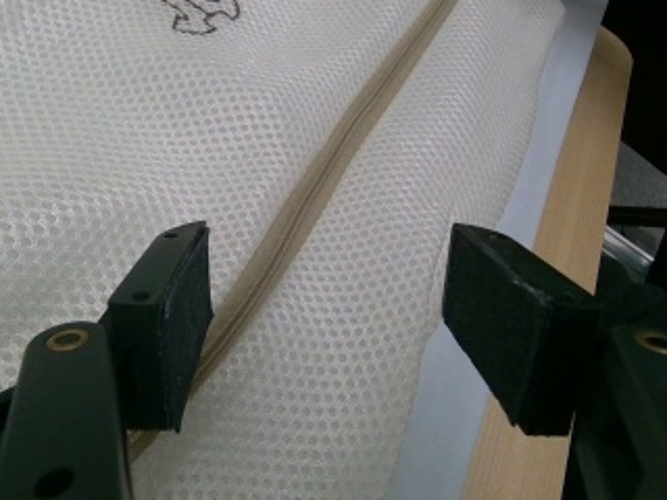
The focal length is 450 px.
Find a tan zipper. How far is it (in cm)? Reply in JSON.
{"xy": [297, 217], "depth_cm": 16.5}
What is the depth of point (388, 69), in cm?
21.3
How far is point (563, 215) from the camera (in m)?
0.258
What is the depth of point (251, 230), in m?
0.156
